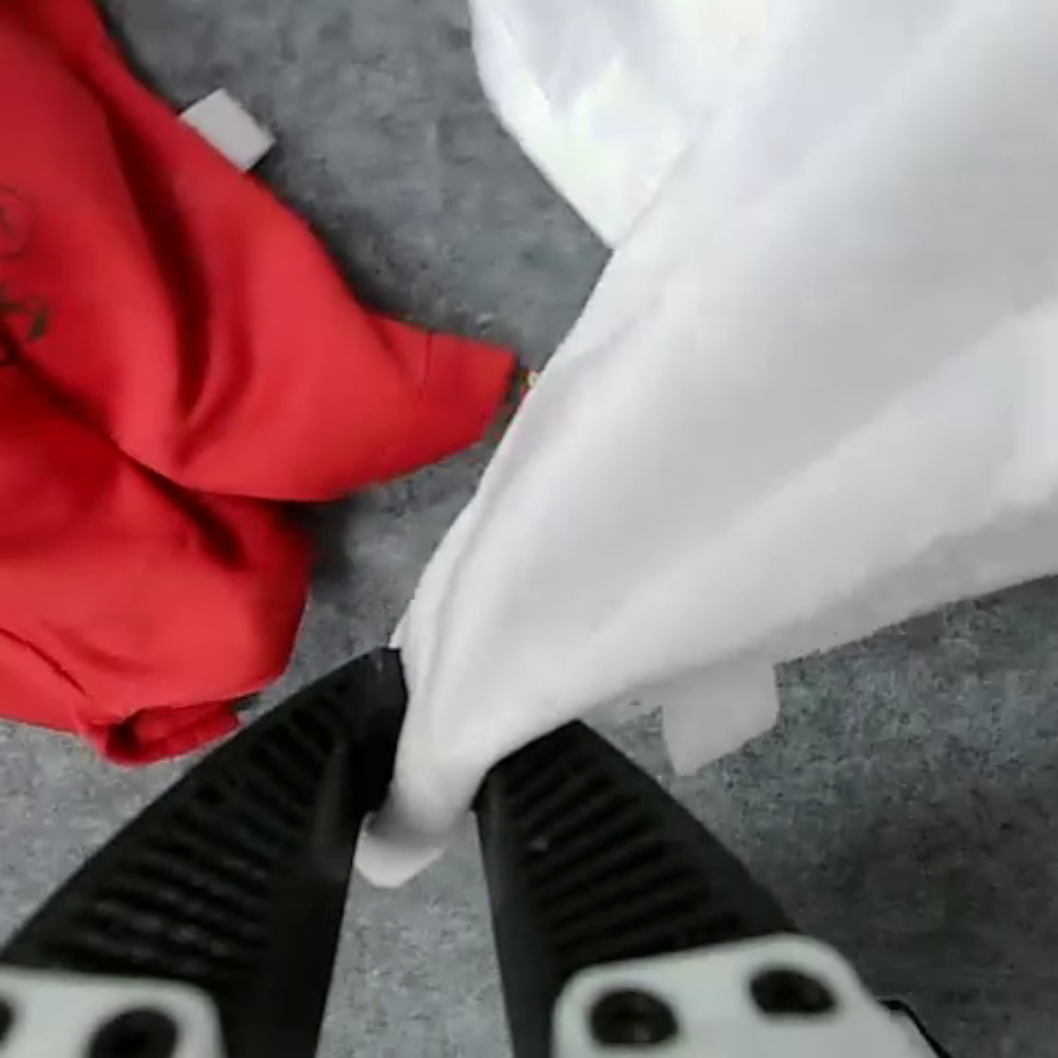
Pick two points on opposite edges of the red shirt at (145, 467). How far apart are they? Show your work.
Physical size ≈ 13.8 cm
Edges: (145, 91), (145, 759)
Apparent size = 759 − 91 = 668 px
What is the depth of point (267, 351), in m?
0.191
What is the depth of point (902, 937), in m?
0.229
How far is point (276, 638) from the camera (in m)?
0.201
